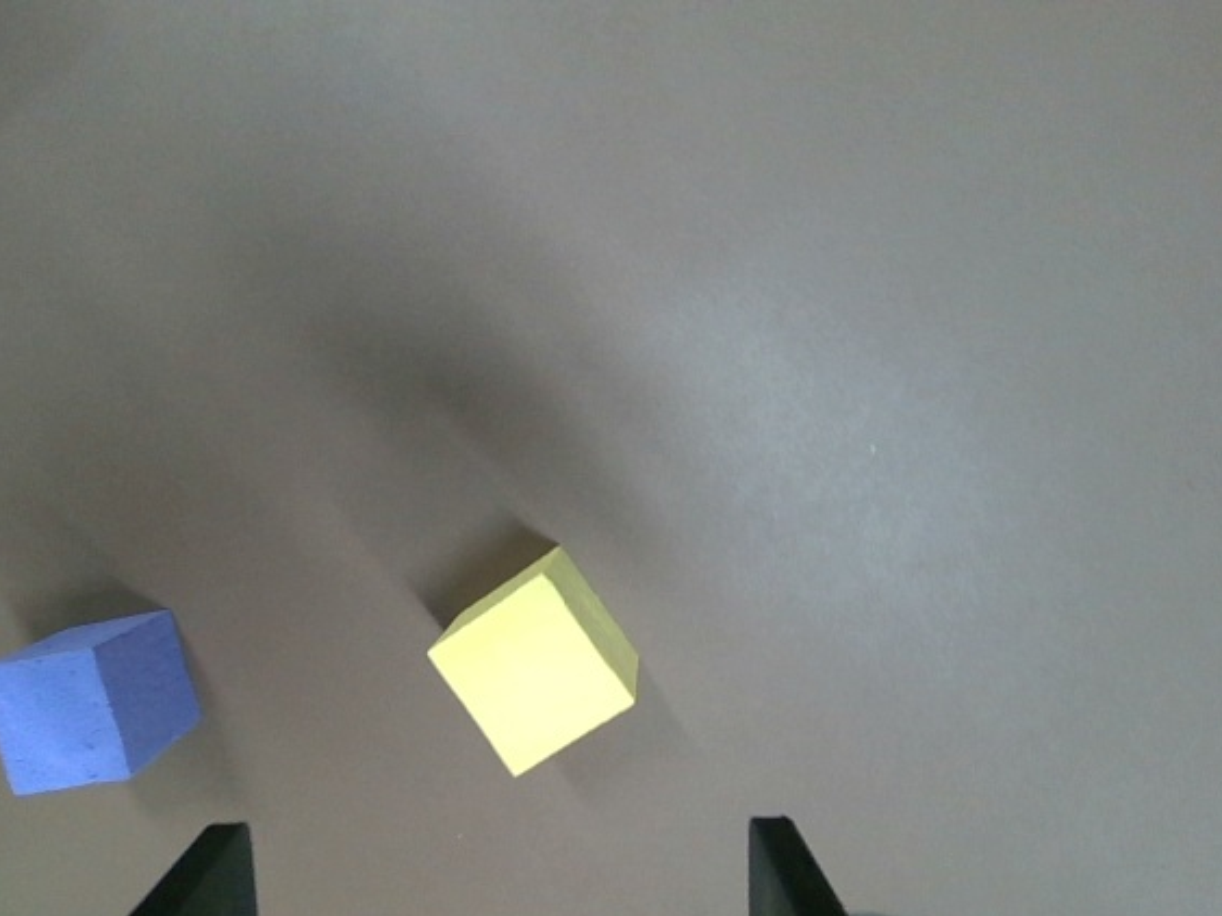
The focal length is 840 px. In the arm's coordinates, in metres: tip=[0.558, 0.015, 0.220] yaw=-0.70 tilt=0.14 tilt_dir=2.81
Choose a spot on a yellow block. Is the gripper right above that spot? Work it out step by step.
Yellow block: pixel (537, 660)
Spot straight below the gripper: (594, 574)
Error right in the image ≈ -0.018 m
Error up in the image ≈ -0.022 m
Image right, in the arm's axes = (cos(yaw), sin(yaw)) = (cos(-0.70), sin(-0.70)) = (0.765, -0.644)
Image up, in the arm's axes = (-sin(yaw), cos(yaw)) = (0.644, 0.765)
Move = error right × image right + error up × image up = -0.018 × (0.765, -0.644) + (-0.022) × (0.644, 0.765) = (-0.028, -0.005) m
Target = tip + move = (0.558, 0.015) + (-0.028, -0.005) = (0.530, 0.010) m
Length of the move = √((-0.028)² + (-0.005)²) = 0.028 m
Lined up (within 0.02 m)? 0.028 ≥ 0.02, so no
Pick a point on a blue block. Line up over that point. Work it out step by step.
Blue block: pixel (87, 704)
Spot straight below the gripper: (594, 574)
Error right in the image ≈ -0.213 m
Error up in the image ≈ -0.048 m
Image right, in the arm's axes = (cos(yaw), sin(yaw)) = (cos(-0.70), sin(-0.70)) = (0.765, -0.644)
Image up, in the arm's axes = (-sin(yaw), cos(yaw)) = (0.644, 0.765)
Move = error right × image right + error up × image up = -0.213 × (0.765, -0.644) + (-0.048) × (0.644, 0.765) = (-0.194, 0.100) m
Target = tip + move = (0.558, 0.015) + (-0.194, 0.100) = (0.364, 0.115) m
Length of the move = √((-0.194)² + 0.100²) = 0.218 m
Lined up before the move (within 0.02 m)? 0.218 ≥ 0.02, so no
